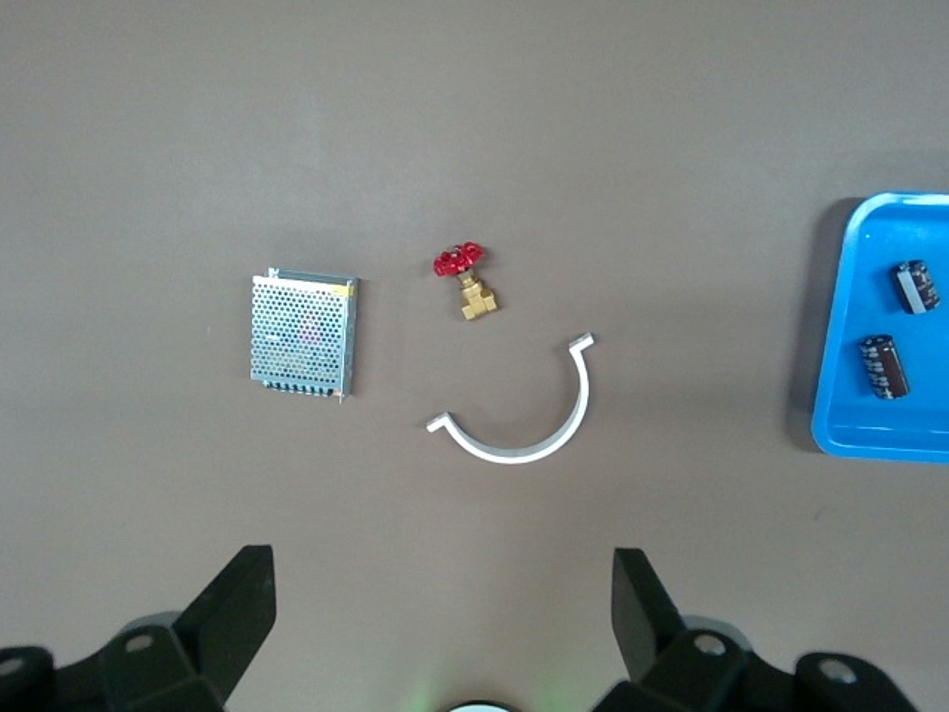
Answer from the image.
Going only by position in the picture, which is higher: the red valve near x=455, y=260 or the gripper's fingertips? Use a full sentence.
In the picture, the red valve near x=455, y=260 appears higher than the gripper's fingertips.
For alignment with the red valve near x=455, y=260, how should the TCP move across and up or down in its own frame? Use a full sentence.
The sideways and vertical offset from the gripper's axis to the red valve near x=455, y=260 is 0.5 inches to the left and 5.0 inches up.
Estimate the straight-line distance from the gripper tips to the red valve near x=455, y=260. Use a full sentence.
The red valve near x=455, y=260 sits 17.0 inches from the gripper's fingertips.
